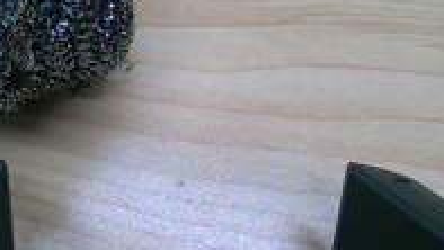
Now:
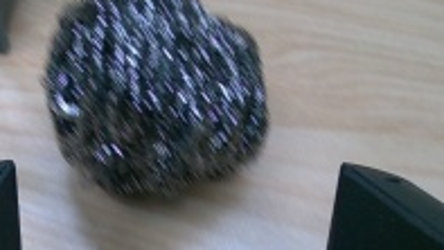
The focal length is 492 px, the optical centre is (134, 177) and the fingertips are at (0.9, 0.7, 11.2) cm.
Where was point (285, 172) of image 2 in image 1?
[168, 78]
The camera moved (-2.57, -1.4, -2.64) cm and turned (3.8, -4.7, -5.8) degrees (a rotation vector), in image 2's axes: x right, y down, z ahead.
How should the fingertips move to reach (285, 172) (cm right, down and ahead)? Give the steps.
Same point in image 1: (168, 78)
Lens distortion: small
Corrected for the turn = (168, 78) rotated by (-3.8, 4.7, 5.8) degrees = (216, 117)
Parallax in x = 216 - 285 = -69 px
Pixels from centre = 216 - 134 = 82 px
Depth = (focal length * move right - pixels from centre * move ahead) / parallax = (492 * (-2.57) - 82 * (-2.64)) / (-69) = (-1264.44 - (-216.48)) / (-69) = -1047.96 / (-69) = 15.2 cm
Right of the camera = (x - centre x) * depth / focal length = (285 - 134) * 15.2 / 492 = 4.7 cm
Down from the camera = (y - centre y) * depth / focal length = (172 - 177) * 15.2 / 492 = -0.2 cm
From the fingertips = (right, down, depth) - fingertips = (4.7, -0.2, 15.2) - (0.9, 0.7, 11.2) = (3.8, -0.9, 4.0) cm
Between the fingers? no
